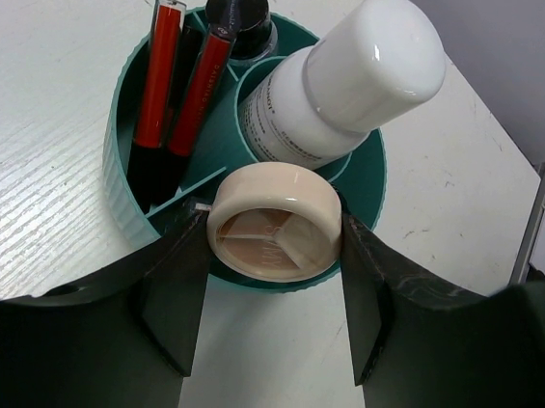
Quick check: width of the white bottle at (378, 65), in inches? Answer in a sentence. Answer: Measured across, the white bottle at (378, 65) comes to 1.3 inches.
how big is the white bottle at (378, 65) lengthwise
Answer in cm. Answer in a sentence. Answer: Taking its longest dimension, the white bottle at (378, 65) measures about 8.0 centimetres.
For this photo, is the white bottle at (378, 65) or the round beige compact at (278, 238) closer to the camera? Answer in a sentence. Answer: The nearer to the camera, of the white bottle at (378, 65) and the round beige compact at (278, 238), is the white bottle.
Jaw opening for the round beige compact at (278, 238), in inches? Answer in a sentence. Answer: The width across the round beige compact at (278, 238) works out to 1.8 inches.
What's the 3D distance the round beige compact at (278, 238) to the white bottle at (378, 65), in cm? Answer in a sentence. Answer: The distance separating the round beige compact at (278, 238) and the white bottle at (378, 65) is roughly 7.0 centimetres.
